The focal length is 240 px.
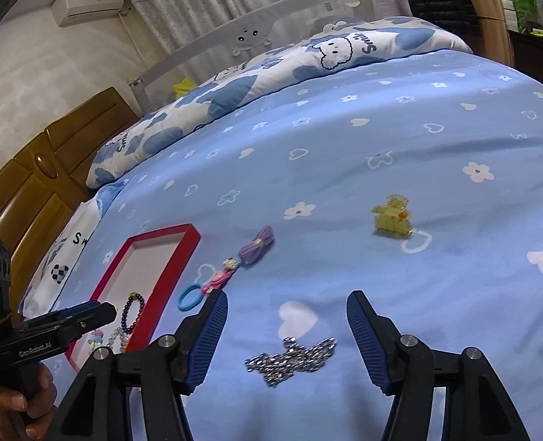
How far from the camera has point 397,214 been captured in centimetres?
20.6

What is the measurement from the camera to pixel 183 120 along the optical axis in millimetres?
920

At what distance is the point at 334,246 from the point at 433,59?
0.88m

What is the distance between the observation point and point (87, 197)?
1.04 metres

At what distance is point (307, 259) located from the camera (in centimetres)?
24.4

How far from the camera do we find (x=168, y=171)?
693 mm

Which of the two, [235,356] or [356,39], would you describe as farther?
[356,39]

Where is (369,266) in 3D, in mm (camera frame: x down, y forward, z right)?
(42, 204, 90)

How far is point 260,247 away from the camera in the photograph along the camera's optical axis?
0.28 metres

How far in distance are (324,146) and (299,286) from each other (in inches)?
10.39

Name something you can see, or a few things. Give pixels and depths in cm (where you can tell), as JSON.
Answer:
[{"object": "pillow", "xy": [319, 57], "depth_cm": 76.8}, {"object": "silver chain", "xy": [292, 358]}]

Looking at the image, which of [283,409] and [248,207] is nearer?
[283,409]

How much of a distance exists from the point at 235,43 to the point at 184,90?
19.26 inches

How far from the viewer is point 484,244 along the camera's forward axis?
15.5 cm

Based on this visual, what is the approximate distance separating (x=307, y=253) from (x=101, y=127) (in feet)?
5.39

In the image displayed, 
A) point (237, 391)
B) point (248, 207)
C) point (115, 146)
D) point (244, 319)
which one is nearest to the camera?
point (237, 391)

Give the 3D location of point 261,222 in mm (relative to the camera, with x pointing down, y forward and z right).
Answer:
(2, 320, -13)

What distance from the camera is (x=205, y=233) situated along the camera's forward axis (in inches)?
14.22
